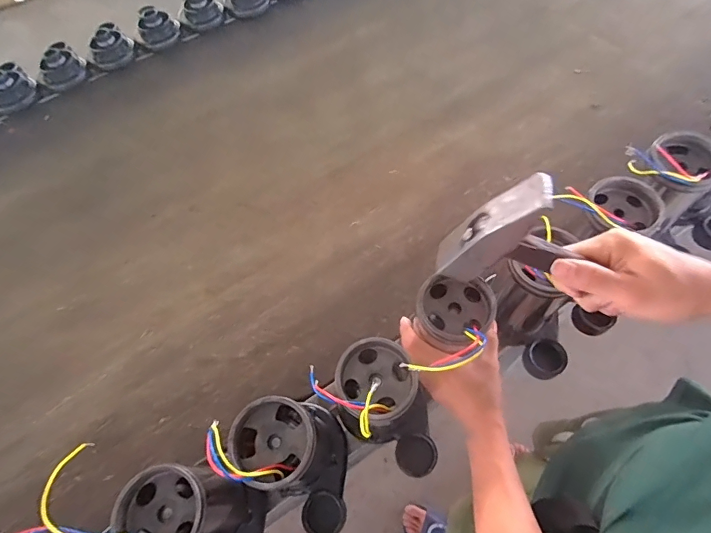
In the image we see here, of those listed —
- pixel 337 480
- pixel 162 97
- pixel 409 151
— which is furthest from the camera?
pixel 162 97

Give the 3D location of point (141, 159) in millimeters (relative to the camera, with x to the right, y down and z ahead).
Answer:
(-463, -232, 900)

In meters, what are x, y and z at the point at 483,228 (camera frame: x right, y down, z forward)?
(0.096, -0.028, 0.311)

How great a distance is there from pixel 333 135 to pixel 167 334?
0.511 metres

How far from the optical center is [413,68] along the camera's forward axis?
98.6 cm

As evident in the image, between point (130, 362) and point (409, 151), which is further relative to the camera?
point (409, 151)

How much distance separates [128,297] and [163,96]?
509 mm

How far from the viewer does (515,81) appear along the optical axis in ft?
3.062

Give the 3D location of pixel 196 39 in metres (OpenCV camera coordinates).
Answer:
(-0.422, -0.602, 1.103)

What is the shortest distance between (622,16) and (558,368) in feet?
3.043

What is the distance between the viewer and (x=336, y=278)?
72.7cm

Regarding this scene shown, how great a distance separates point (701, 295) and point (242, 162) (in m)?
0.792

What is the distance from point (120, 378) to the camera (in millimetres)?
680

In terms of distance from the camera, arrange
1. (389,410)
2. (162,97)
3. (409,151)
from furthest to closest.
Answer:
(162,97), (409,151), (389,410)

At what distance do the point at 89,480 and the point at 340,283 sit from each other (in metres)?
0.474

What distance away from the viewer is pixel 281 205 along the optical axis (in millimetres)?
815

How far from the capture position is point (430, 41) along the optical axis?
101.7 cm

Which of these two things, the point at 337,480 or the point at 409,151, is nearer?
the point at 337,480

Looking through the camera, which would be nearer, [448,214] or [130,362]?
[130,362]

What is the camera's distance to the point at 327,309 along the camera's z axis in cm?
70.1

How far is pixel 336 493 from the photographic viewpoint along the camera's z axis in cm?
54.9

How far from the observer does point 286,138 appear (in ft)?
2.911

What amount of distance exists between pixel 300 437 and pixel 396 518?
95.8cm
